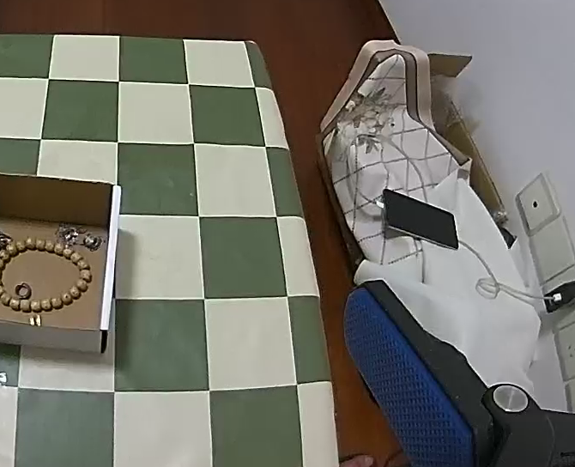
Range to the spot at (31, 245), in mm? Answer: Roughly 414 mm.
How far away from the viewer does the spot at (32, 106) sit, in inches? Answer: It's roughly 18.8 in from the lens.
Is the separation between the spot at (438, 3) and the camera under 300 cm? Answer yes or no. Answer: Yes.
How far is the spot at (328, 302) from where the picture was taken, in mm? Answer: About 1001 mm.
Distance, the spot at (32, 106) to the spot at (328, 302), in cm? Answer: They're about 67.3 cm apart.
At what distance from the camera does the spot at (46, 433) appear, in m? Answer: The depth is 0.363 m.
